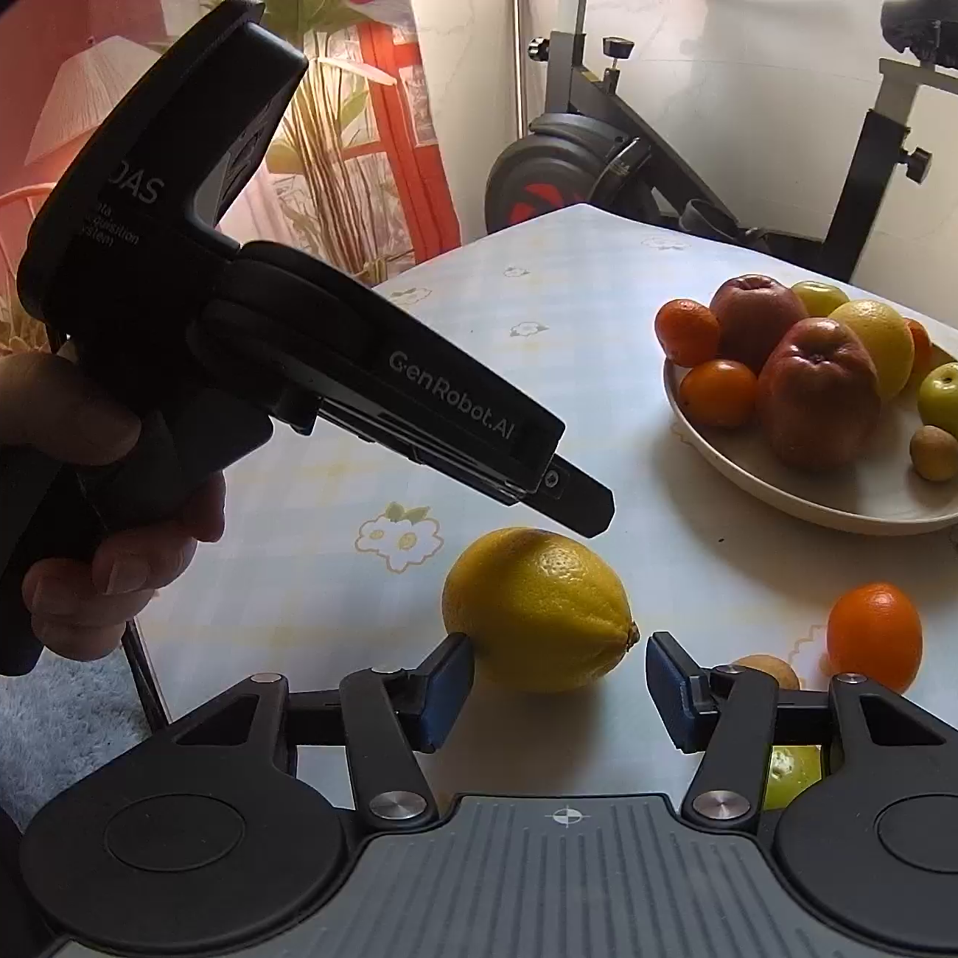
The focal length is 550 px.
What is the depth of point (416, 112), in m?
0.698
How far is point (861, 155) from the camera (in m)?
0.562
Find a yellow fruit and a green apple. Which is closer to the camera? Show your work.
Yellow fruit: pixel (542, 610), depth ~ 13.1 cm
Green apple: pixel (956, 397), depth ~ 22.4 cm
Compare the depths: 13.1 < 22.4
Closer: yellow fruit
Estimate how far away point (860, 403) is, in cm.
20.9
